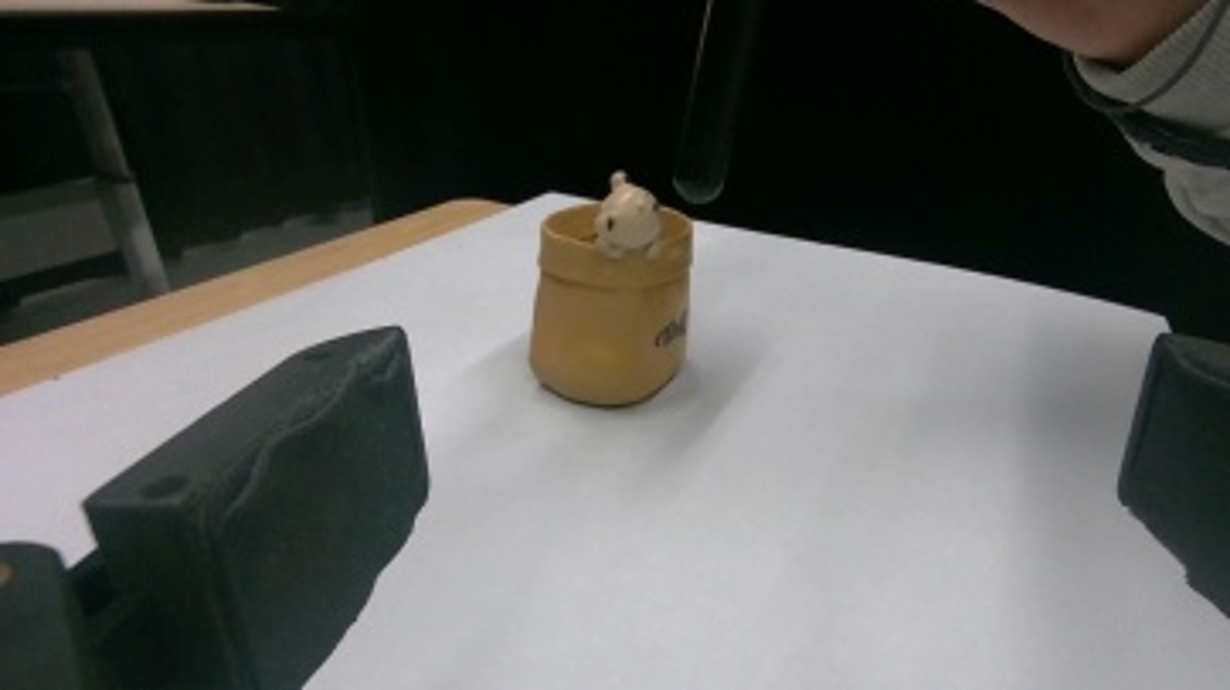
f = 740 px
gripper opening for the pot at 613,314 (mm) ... 69
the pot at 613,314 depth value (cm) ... 33
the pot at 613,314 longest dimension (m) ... 0.10
